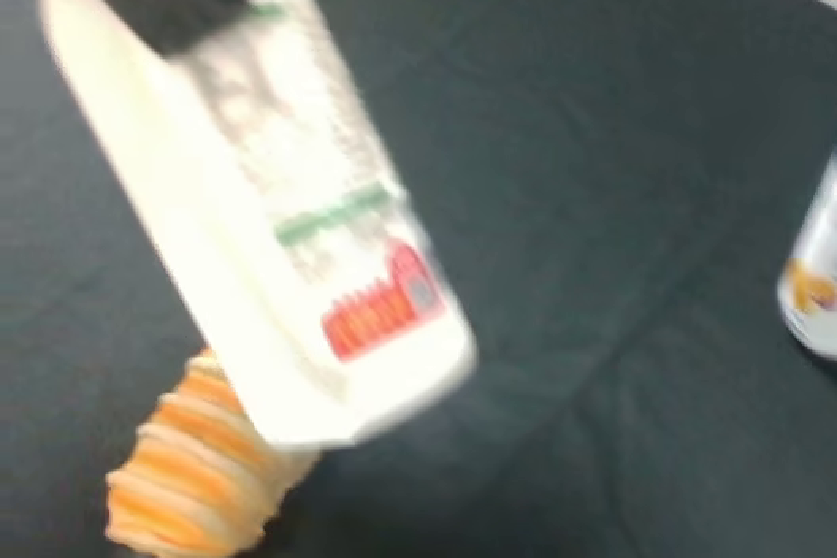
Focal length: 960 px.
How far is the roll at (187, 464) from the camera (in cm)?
37.8
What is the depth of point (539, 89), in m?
0.516
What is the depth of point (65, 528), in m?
0.393
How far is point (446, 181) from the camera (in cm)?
48.3
